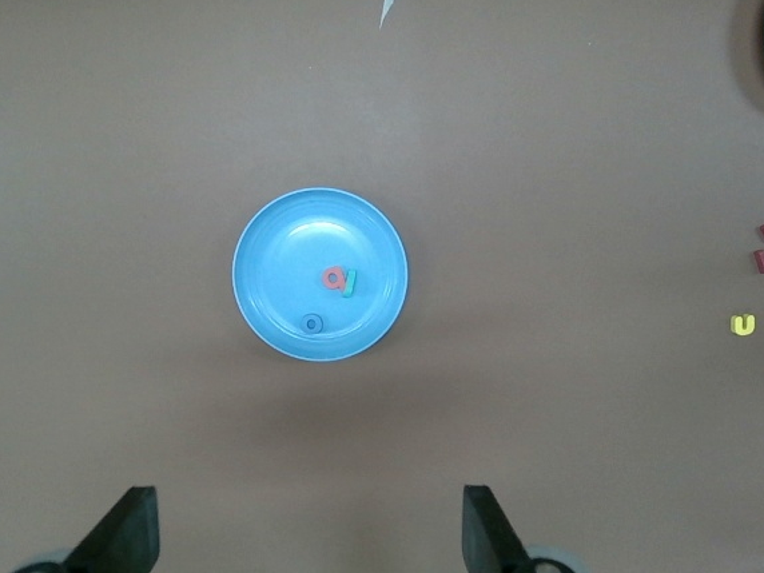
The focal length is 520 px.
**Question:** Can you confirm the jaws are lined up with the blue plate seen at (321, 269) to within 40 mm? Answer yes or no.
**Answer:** No.

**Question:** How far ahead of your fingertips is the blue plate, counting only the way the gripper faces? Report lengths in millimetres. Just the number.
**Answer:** 445

